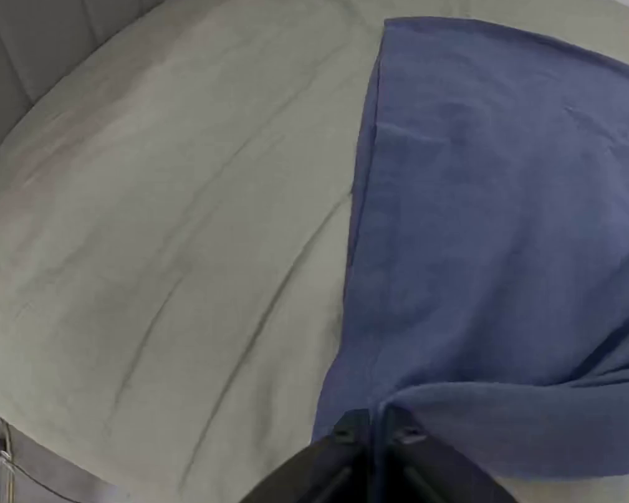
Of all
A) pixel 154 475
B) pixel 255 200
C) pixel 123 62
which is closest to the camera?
pixel 154 475

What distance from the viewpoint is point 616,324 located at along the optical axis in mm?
135

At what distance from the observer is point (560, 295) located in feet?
0.490

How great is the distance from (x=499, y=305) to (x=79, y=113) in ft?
1.427

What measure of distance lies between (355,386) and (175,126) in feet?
0.809

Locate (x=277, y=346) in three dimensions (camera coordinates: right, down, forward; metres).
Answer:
(-0.018, 0.043, 0.159)

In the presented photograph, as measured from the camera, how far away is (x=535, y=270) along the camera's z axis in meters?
0.159

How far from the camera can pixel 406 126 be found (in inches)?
9.34

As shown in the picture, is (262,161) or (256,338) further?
(262,161)

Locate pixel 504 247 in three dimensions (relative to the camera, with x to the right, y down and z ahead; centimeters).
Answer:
(9.9, -0.3, 16.9)

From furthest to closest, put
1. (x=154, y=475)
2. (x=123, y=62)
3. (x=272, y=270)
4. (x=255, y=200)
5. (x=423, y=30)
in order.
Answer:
1. (x=123, y=62)
2. (x=423, y=30)
3. (x=255, y=200)
4. (x=272, y=270)
5. (x=154, y=475)

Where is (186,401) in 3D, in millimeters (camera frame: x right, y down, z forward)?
(-61, 67, 149)

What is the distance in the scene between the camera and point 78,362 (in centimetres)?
16.5

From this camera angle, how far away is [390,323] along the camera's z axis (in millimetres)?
156

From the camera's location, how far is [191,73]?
32.9 centimetres

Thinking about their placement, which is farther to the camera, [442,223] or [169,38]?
[169,38]

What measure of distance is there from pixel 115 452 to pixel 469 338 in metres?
0.176

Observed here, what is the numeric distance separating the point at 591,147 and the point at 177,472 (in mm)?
339

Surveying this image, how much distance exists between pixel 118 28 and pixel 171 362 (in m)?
0.637

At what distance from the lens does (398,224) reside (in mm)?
189

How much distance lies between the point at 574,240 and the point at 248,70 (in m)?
0.309

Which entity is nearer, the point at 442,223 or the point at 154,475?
the point at 154,475

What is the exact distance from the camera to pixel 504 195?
0.190m
